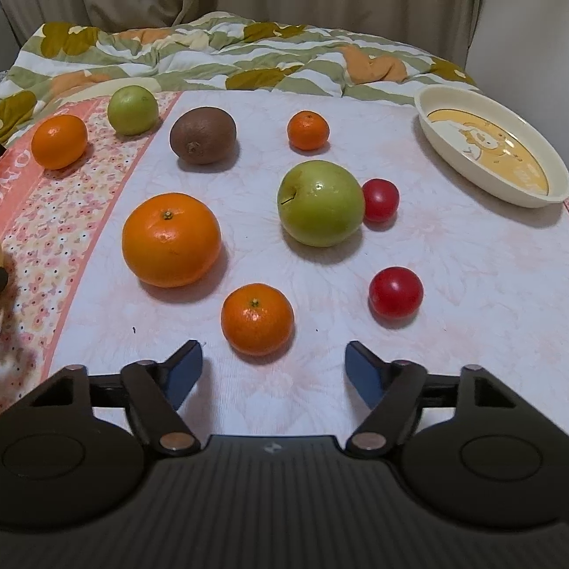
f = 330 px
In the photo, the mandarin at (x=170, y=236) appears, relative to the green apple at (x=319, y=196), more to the left.
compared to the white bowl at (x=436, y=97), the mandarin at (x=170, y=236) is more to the left in this shot.
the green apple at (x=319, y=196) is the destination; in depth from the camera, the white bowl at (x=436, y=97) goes closer
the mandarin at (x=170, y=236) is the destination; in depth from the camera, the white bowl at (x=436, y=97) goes closer
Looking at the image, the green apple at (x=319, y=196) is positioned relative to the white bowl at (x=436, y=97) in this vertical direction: down.
